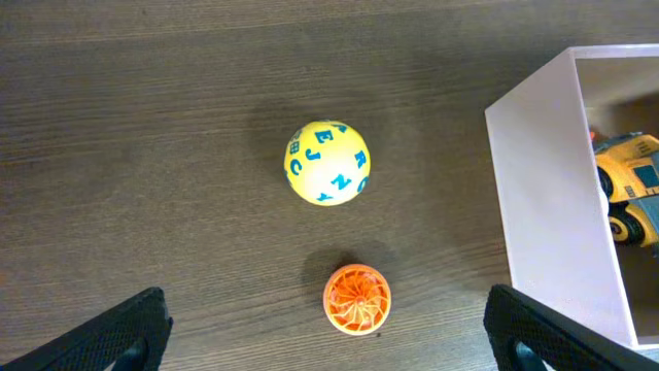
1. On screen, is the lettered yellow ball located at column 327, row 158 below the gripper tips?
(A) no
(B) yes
A
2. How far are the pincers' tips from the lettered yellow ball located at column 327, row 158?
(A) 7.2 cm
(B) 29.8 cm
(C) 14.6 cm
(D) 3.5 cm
C
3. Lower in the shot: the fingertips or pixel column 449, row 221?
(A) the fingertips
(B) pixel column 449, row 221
A
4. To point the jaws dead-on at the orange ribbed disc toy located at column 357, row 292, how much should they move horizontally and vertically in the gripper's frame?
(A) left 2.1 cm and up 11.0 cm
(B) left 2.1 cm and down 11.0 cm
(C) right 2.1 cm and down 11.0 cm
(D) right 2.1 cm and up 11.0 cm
C
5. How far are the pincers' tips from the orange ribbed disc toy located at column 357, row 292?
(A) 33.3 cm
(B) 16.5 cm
B
